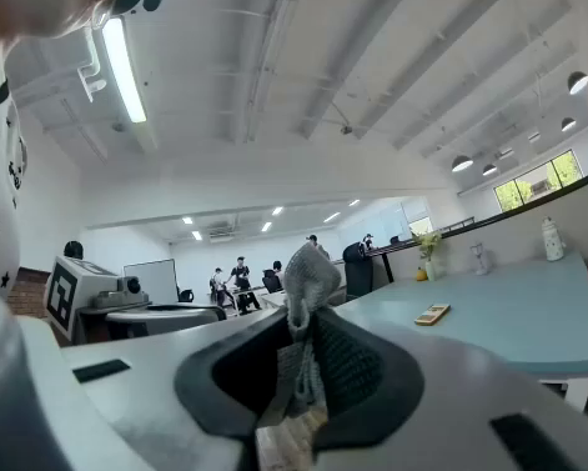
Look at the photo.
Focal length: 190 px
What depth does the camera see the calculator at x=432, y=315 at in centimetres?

56

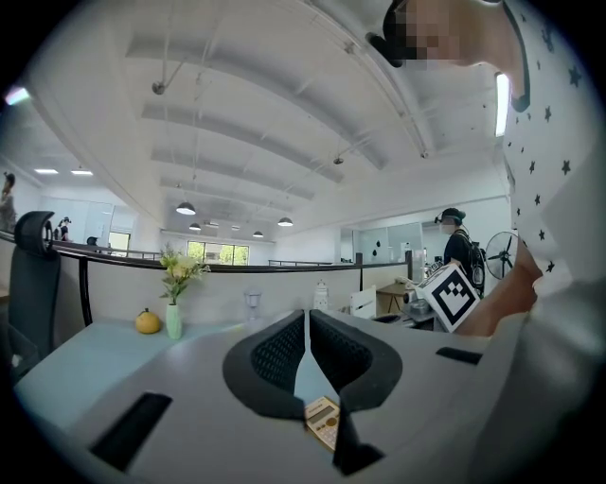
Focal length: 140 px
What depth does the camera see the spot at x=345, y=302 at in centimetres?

109

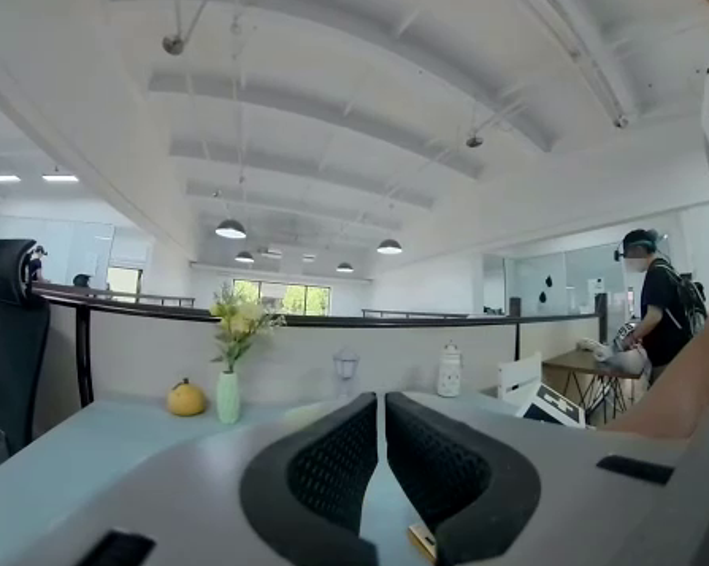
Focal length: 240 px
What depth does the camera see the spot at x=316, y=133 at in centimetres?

353

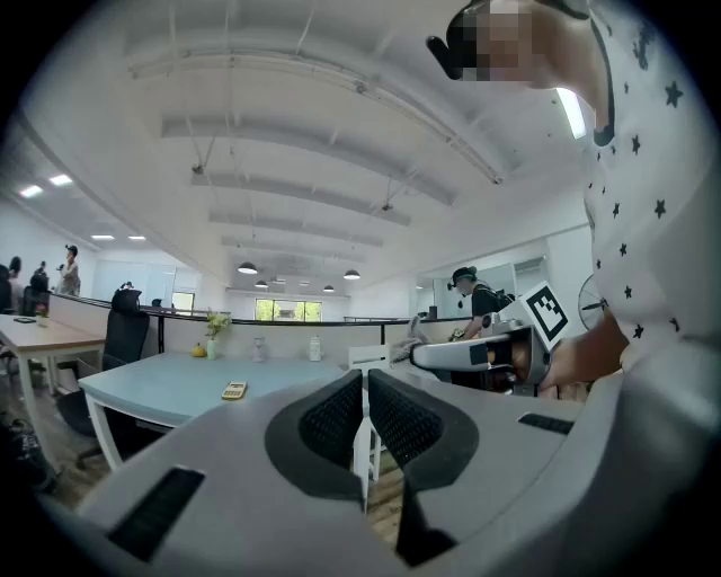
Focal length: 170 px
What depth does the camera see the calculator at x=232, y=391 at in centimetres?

49

